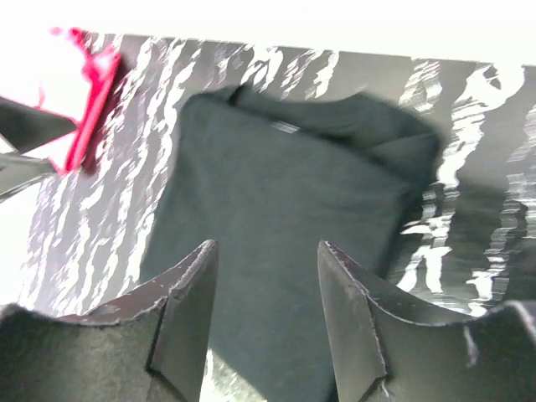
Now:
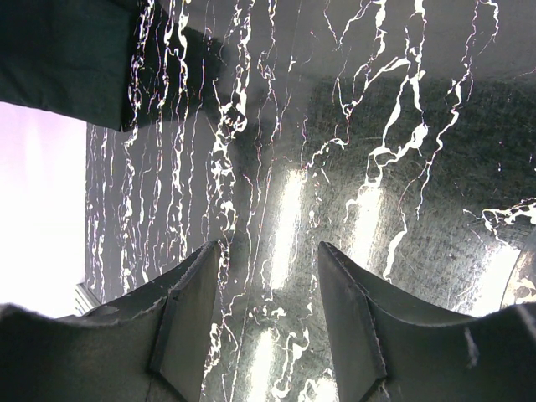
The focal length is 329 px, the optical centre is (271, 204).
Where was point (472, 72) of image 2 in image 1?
[507, 270]
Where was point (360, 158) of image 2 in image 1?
hidden
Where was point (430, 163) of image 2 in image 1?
hidden
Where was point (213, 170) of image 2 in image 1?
hidden
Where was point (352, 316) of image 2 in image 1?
on the gripper
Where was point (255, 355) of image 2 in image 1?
out of view
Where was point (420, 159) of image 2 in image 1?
hidden
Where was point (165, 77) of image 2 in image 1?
[144, 146]
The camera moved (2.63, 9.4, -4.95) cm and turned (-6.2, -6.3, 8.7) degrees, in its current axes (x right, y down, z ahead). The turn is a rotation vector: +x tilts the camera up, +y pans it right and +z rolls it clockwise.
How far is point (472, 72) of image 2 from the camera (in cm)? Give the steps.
Match in image 1: (507, 270)
Lens distortion: small
With the camera's turn undone = (507, 270) rotated by (6.2, 6.3, -8.7) degrees = (569, 196)
Parallax in y = 196 - 72 = 124 px
Pixels from centre = 196 - 204 = -8 px
Depth = (focal length * move down - pixels from centre * move ahead) / parallax = (329 * 9.4 - (-8) * (-4.95)) / 124 = (3092.6 - 39.6) / 124 = 3053 / 124 = 24.6 cm
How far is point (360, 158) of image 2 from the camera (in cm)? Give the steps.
Match in image 1: hidden, so can't triangulate
Estimated depth: about 30.8 cm
